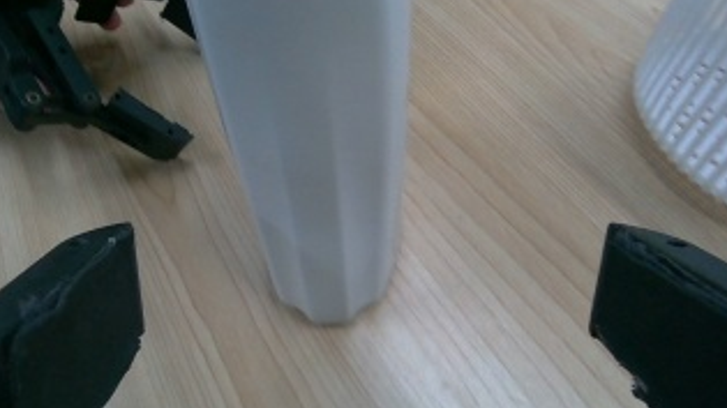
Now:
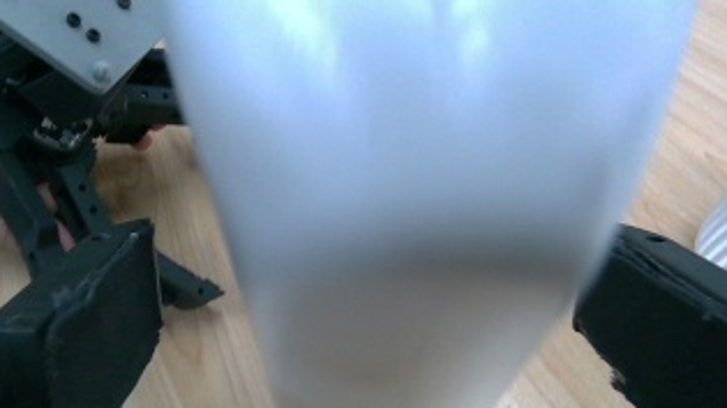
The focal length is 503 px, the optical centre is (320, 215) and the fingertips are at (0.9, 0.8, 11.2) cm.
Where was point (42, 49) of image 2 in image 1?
out of view
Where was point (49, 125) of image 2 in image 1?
out of view
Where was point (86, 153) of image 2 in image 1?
[53, 1]
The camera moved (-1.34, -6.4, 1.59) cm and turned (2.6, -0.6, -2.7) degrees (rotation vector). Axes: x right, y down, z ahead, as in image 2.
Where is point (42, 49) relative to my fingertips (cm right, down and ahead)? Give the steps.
In image 1: out of view, so can't triangulate
Depth ≈ 15.6 cm
Right of the camera = (x - centre x) × depth / focal length = (42 - 320) × 15.6 / 503 = -8.6 cm
Down from the camera = (y - centre y) × depth / focal length = (49 - 215) × 15.6 / 503 = -5.1 cm
Offset = (right, down, depth) - fingertips = (-8.6, -5.1, 15.6) - (0.9, 0.8, 11.2) = (-9.5, -5.9, 4.4) cm
Between the fingers? no
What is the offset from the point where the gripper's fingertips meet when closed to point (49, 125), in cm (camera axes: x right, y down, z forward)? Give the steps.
In image 1: out of view, so can't triangulate
Depth ≈ 19.3 cm
Right of the camera = (x - centre x) × depth / focal length = (49 - 320) × 19.3 / 503 = -10.4 cm
Down from the camera = (y - centre y) × depth / focal length = (125 - 215) × 19.3 / 503 = -3.5 cm
Offset = (right, down, depth) - fingertips = (-10.4, -3.5, 19.3) - (0.9, 0.8, 11.2) = (-11.3, -4.3, 8.1) cm
Between the fingers? no
